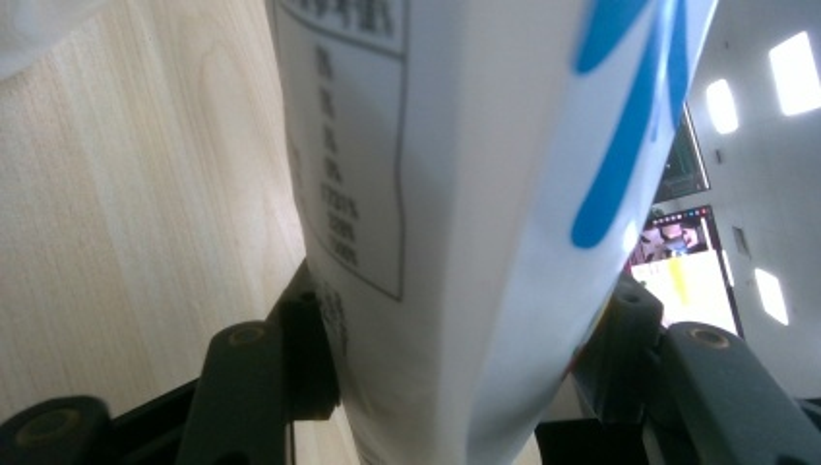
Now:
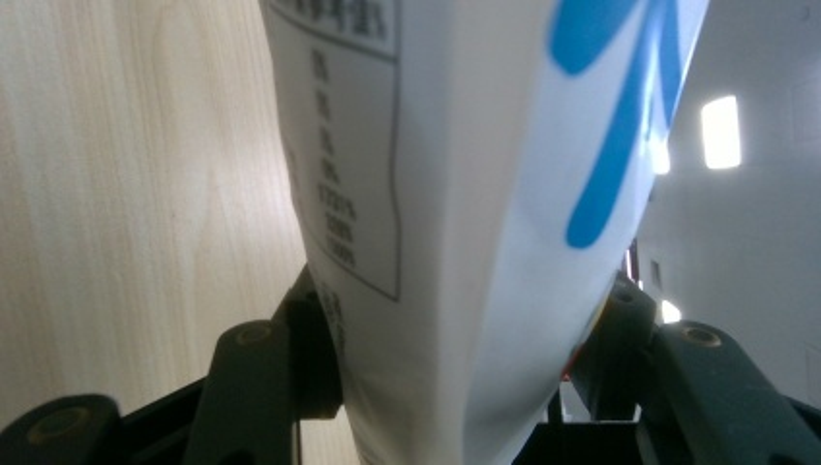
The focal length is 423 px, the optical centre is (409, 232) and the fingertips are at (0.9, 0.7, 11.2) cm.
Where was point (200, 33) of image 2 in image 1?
[242, 74]
